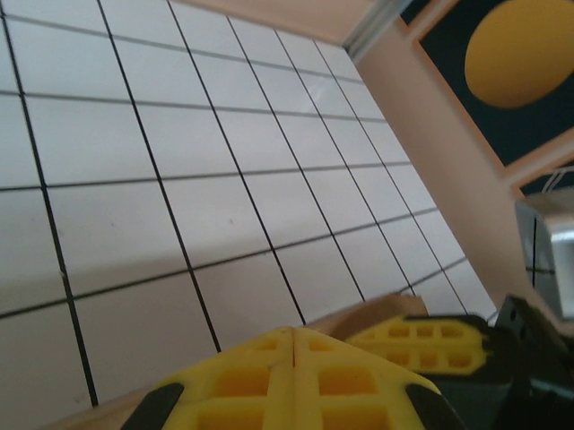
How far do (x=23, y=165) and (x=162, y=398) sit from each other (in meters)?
0.316

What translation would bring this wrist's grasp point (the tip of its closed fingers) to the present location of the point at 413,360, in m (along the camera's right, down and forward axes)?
(0.053, 0.027, 0.058)

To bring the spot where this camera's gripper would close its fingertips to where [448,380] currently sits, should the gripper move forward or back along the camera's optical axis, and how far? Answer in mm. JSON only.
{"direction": "forward", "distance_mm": 41}

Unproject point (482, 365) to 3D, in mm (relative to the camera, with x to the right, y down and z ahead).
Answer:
(78, 59, 140)

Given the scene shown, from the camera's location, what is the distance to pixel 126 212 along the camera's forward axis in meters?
0.324

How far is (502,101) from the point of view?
0.618m

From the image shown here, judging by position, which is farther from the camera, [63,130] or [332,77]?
[332,77]

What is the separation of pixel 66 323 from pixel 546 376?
289mm

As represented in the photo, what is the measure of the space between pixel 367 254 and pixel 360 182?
12.9 centimetres

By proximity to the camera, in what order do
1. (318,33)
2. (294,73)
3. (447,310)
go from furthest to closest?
1. (318,33)
2. (294,73)
3. (447,310)

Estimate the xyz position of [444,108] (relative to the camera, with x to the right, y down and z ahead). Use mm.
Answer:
(313, -213, 692)

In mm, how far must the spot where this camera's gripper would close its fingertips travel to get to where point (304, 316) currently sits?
292

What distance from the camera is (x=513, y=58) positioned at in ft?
1.972

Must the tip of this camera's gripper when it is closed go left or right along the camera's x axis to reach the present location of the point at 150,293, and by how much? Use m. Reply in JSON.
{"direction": "left", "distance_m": 0.117}

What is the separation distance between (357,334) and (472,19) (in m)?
0.695

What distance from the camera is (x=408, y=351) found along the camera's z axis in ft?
0.514

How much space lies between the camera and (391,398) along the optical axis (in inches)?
2.38

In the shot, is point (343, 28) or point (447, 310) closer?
point (447, 310)

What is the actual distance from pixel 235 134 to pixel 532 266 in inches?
14.46

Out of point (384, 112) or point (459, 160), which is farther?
point (384, 112)

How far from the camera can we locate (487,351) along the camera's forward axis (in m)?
0.147

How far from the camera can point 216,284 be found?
339 mm

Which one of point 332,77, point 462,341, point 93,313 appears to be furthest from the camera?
point 332,77

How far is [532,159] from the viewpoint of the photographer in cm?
59.6

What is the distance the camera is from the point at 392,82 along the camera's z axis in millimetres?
766

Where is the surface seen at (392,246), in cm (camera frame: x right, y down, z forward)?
(15.6, 4.4, 51.8)

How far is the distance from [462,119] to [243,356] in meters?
0.721
